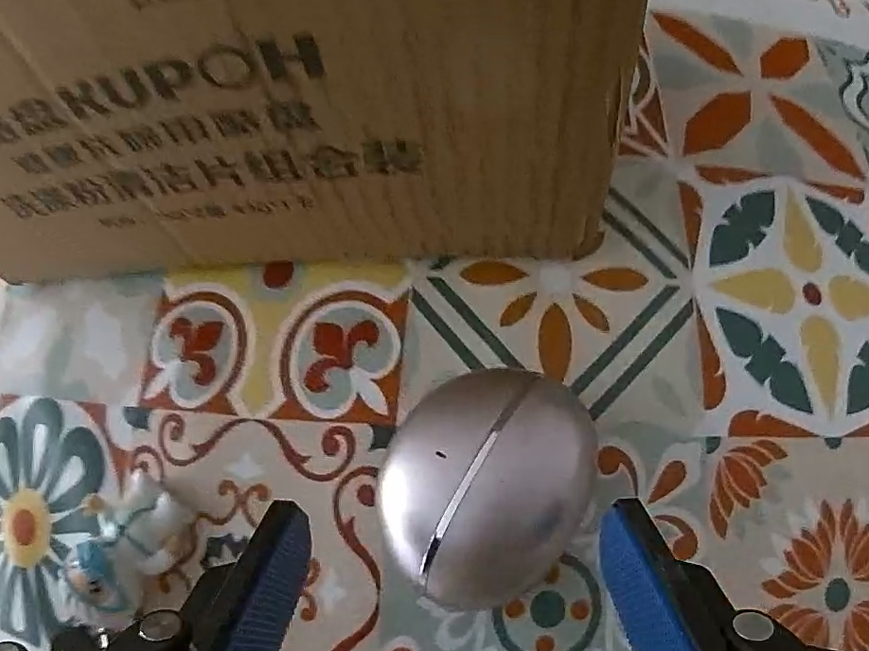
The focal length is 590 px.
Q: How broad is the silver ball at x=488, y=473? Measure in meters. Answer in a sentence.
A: It's about 0.049 meters across.
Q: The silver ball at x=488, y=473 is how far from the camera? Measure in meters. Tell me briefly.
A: Maybe 0.132 meters.
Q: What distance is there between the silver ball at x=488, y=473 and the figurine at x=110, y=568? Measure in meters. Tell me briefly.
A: Roughly 0.110 meters.
